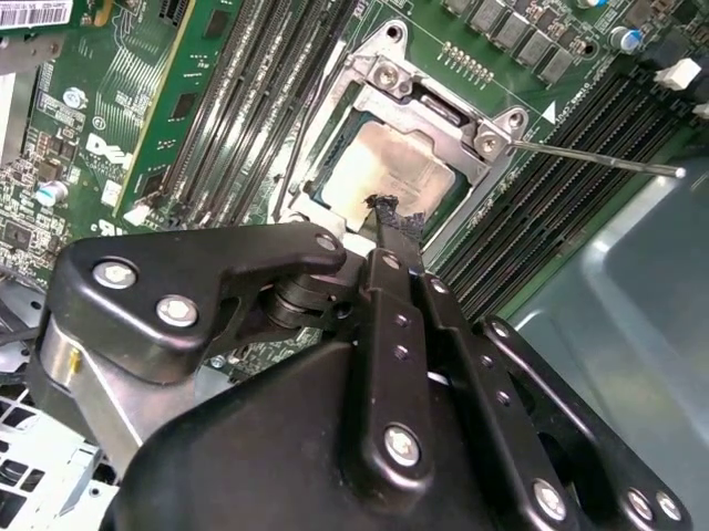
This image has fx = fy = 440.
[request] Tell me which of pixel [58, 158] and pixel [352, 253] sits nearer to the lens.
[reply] pixel [352, 253]
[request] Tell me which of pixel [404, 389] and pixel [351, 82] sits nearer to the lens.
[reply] pixel [404, 389]
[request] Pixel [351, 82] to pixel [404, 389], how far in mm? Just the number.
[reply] 123
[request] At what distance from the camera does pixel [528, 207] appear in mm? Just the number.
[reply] 183
